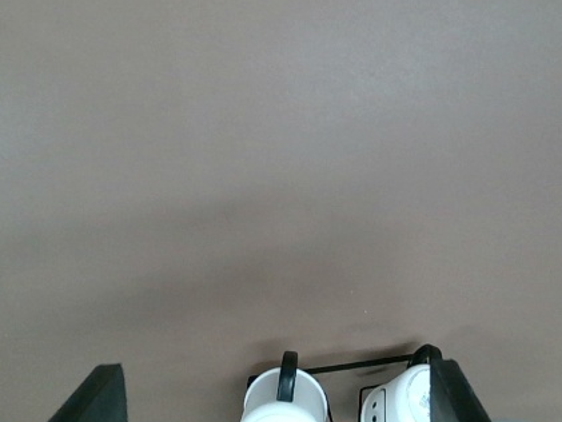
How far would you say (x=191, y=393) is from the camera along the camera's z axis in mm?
673

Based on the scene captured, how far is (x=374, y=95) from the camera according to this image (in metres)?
0.591

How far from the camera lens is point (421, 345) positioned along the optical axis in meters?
0.645

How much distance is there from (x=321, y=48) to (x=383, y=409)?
1.310 ft

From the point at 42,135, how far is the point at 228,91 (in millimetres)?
228

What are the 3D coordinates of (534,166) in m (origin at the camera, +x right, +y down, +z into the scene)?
(0.302, -0.053, 0.594)

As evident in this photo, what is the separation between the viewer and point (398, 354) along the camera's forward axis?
2.125ft

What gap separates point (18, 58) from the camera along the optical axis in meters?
0.607

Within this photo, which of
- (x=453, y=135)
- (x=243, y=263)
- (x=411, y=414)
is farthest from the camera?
(x=243, y=263)

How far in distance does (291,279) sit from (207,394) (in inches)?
7.29

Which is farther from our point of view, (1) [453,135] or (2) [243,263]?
(2) [243,263]

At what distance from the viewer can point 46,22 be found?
0.597 meters

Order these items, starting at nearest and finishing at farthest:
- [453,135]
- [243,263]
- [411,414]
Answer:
[411,414] → [453,135] → [243,263]

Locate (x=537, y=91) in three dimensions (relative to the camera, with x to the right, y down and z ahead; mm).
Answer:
(300, -140, 578)

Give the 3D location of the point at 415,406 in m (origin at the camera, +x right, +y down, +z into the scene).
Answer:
(0.131, 0.189, 0.503)

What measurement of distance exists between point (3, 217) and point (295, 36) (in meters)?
0.412

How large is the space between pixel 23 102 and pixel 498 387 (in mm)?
677

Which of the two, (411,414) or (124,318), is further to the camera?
(124,318)

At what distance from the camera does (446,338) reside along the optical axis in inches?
25.19

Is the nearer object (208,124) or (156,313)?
(208,124)

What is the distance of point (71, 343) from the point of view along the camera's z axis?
66.9 centimetres

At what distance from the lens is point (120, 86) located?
0.606 m

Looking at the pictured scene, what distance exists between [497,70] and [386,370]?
0.389m
